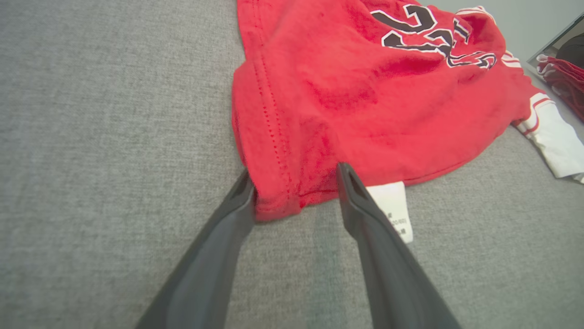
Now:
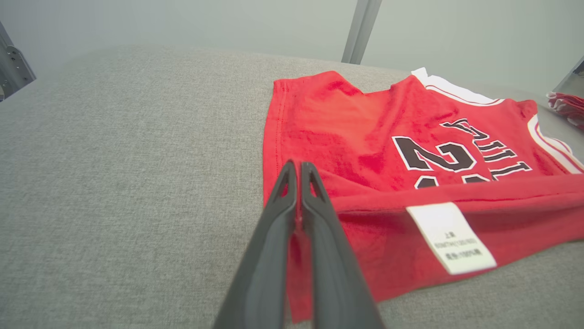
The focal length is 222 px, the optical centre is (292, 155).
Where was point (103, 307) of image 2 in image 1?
out of view
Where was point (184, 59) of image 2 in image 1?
out of view
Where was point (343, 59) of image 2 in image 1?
out of view
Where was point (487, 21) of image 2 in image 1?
out of view
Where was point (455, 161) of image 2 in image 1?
moved
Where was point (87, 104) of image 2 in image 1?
out of view
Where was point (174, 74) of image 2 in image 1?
out of view
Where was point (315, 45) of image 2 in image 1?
out of view
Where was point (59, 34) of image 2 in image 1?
out of view
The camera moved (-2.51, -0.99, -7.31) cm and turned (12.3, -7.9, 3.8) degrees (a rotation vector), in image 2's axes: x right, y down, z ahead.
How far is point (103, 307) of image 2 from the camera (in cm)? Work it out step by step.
Same point in image 1: out of view, so can't triangulate
Depth ≈ 11.6 cm
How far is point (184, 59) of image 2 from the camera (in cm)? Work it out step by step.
Same point in image 1: out of view, so can't triangulate
Depth ≈ 33.6 cm
